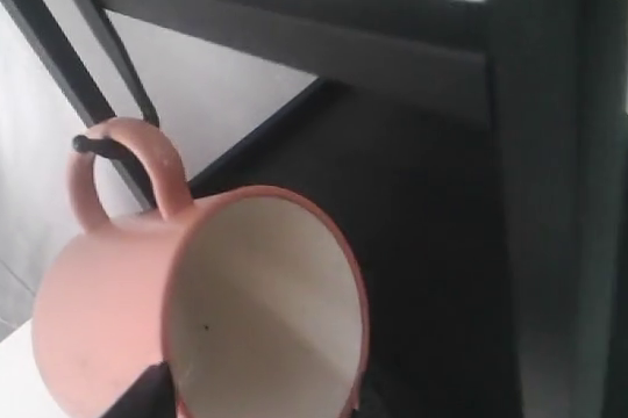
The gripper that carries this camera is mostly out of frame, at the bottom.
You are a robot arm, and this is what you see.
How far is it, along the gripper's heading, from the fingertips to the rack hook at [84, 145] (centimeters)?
It's 6.6 cm.

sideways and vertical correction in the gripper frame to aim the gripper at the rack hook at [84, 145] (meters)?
Move the gripper 0.052 m to the left and 0.043 m up.

